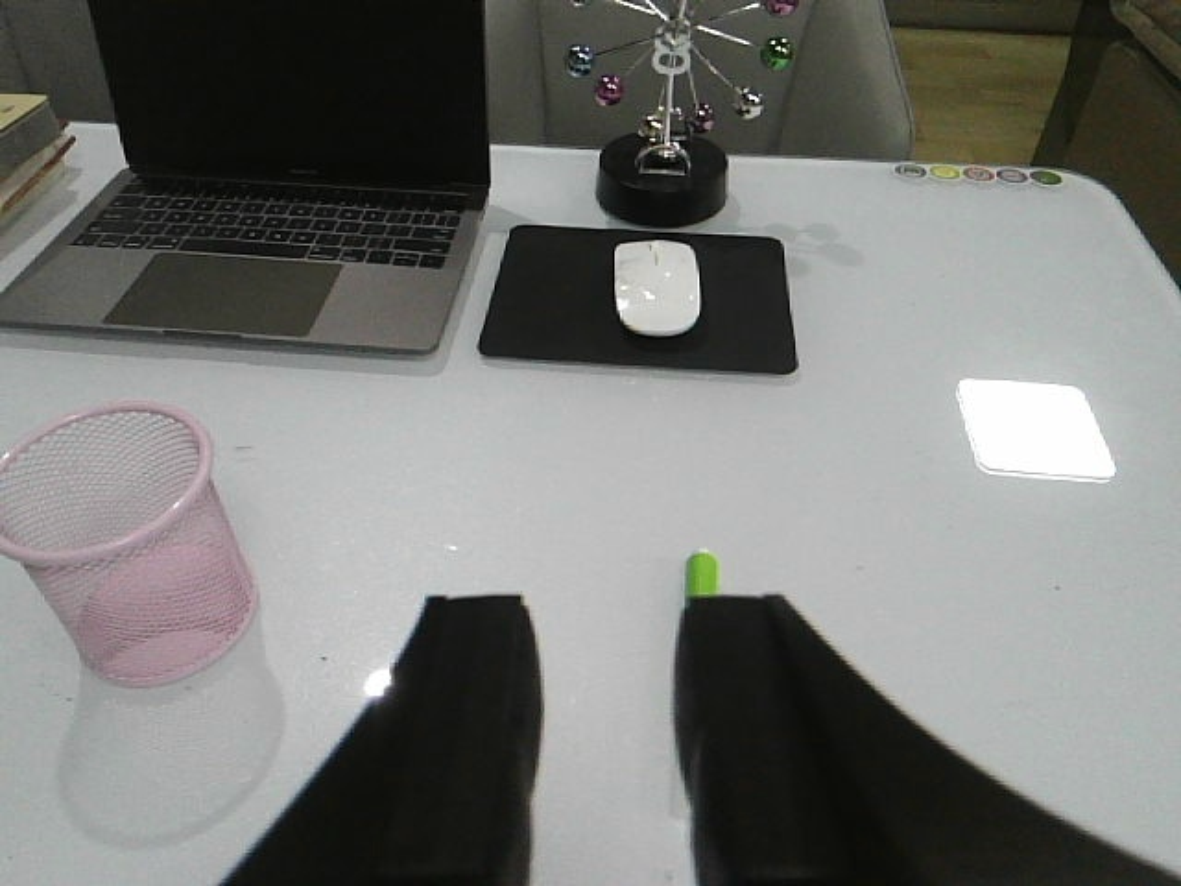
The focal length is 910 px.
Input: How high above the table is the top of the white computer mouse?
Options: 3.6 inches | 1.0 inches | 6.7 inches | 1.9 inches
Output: 1.0 inches
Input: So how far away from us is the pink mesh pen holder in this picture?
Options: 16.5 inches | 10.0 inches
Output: 16.5 inches
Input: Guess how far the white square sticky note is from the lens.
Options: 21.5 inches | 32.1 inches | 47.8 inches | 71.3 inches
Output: 21.5 inches
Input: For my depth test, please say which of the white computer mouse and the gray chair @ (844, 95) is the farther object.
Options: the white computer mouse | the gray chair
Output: the gray chair
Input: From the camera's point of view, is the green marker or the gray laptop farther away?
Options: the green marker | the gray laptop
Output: the gray laptop
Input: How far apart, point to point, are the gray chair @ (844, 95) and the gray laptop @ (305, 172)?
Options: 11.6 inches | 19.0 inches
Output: 19.0 inches
